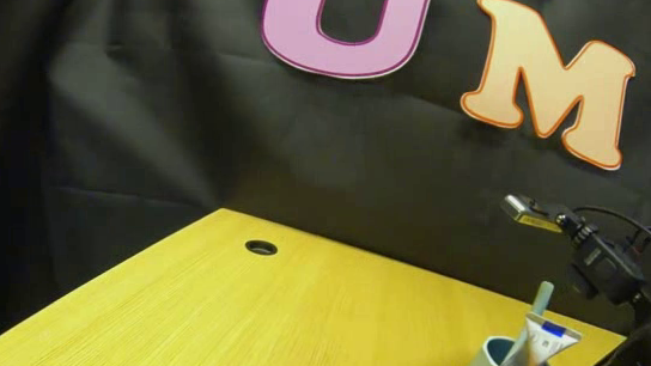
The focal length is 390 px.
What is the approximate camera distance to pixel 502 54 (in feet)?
1.983

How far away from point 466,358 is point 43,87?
0.905m

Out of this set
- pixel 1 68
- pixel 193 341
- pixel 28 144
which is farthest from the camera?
pixel 28 144

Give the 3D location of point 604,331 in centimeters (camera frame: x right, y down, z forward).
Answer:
(66.8, 32.0, 65.4)

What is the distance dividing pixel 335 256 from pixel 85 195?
0.518m

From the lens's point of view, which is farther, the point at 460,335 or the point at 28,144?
the point at 28,144

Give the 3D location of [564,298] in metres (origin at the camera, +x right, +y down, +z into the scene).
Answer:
(0.522, 0.234, 0.674)

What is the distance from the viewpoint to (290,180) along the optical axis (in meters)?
0.718

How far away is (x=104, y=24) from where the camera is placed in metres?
0.599

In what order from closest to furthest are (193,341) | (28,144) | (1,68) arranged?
(193,341), (1,68), (28,144)

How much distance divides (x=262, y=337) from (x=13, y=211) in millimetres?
598

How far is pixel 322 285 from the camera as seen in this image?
0.535 metres

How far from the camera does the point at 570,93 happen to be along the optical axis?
1.946 ft

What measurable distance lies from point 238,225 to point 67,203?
0.373 meters

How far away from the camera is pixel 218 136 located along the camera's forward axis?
2.319ft

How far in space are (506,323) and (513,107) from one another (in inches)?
16.89

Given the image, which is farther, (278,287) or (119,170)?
(119,170)

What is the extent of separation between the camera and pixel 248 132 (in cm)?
70.3

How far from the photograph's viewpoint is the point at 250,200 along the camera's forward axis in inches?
29.04

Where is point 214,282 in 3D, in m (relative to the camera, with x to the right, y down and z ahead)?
(-0.144, 0.145, 0.466)

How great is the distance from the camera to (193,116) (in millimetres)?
690

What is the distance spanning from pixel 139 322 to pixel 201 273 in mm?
148

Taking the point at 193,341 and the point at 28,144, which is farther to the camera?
the point at 28,144
